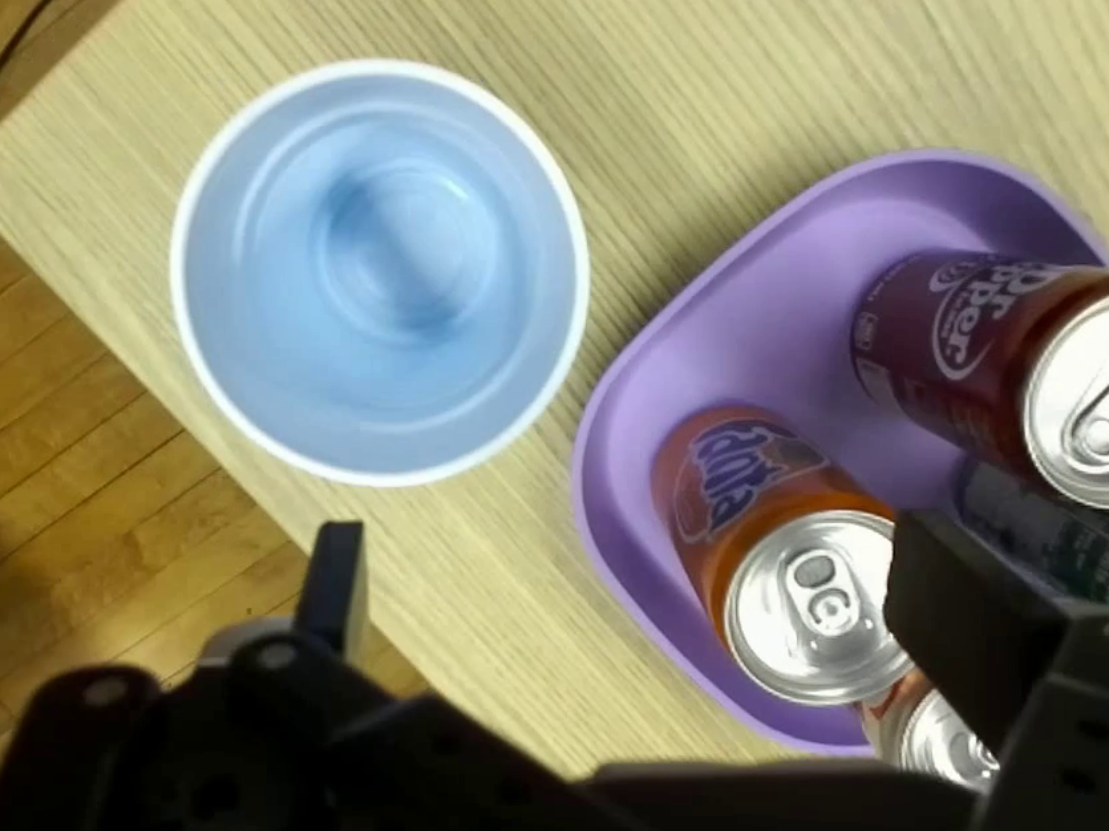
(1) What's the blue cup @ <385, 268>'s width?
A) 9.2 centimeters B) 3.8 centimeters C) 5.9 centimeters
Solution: A
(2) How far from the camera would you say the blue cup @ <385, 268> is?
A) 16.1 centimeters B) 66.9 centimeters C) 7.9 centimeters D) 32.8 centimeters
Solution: D
